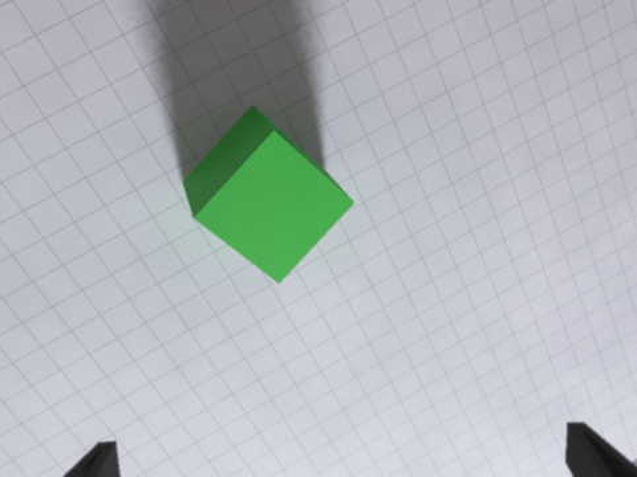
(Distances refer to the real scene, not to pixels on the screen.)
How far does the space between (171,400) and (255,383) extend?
0.107 ft

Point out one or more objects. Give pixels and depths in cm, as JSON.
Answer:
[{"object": "block", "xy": [264, 195], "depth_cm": 23.4}]

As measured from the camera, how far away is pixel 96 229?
262 millimetres

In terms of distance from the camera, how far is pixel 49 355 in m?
0.28

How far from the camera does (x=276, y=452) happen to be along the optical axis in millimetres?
317

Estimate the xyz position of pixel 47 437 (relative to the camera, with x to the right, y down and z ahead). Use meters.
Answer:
(-0.101, 0.074, 0.287)

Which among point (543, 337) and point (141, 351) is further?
point (543, 337)

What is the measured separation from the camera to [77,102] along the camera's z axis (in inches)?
9.65

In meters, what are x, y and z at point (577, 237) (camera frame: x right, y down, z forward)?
(0.110, 0.000, 0.316)

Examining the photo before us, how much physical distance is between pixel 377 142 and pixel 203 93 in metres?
0.07

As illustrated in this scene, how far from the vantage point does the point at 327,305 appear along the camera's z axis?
297 mm

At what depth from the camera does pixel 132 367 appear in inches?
11.22

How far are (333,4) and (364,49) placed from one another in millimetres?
19

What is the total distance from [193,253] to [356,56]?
91mm

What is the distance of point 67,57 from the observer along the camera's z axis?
23.9cm

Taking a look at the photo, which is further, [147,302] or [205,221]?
[147,302]

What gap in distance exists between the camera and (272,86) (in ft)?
0.85
